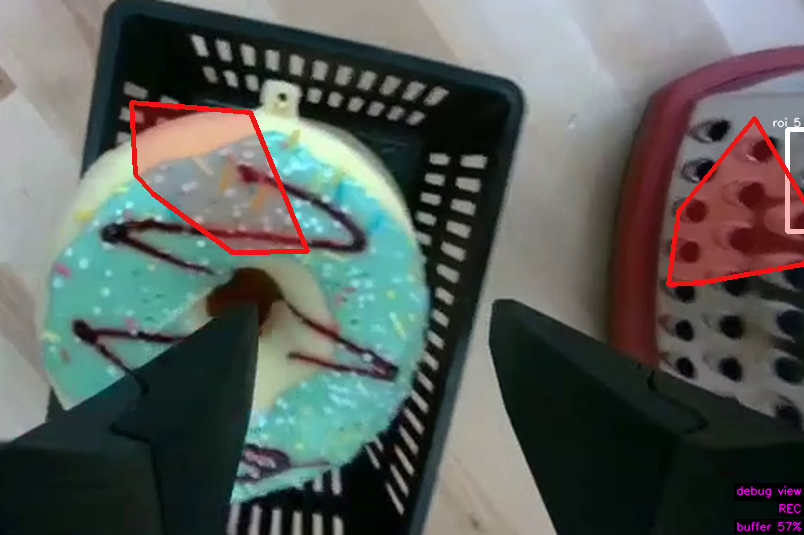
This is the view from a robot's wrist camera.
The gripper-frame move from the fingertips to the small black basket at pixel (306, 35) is 2 cm to the left, 6 cm up and 6 cm forward.
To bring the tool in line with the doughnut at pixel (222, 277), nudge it left.
